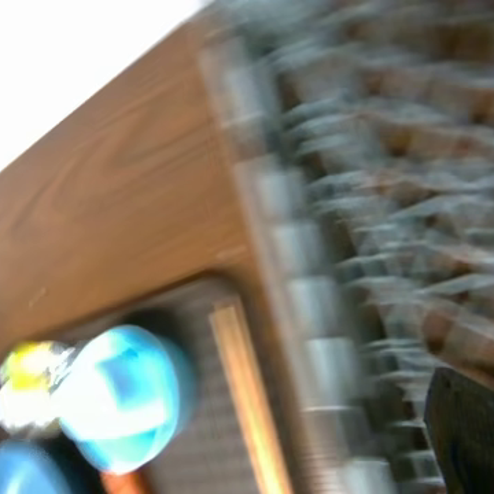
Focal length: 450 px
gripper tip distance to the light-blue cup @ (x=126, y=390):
11.8 inches
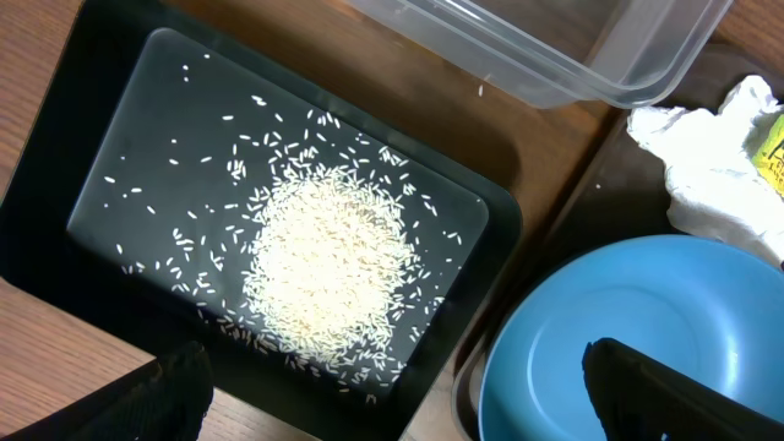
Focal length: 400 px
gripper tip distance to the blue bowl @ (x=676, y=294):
9.7 inches
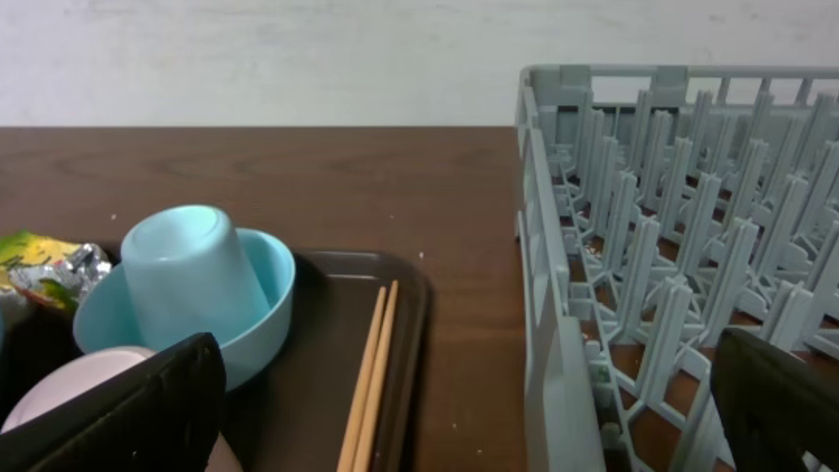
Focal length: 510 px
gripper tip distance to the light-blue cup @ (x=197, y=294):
8.7 inches
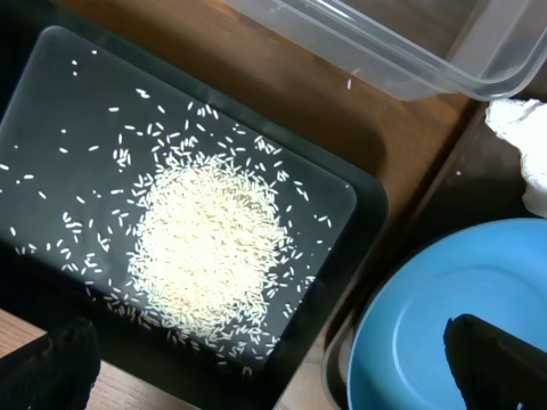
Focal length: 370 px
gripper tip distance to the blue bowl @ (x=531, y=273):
9.7 inches
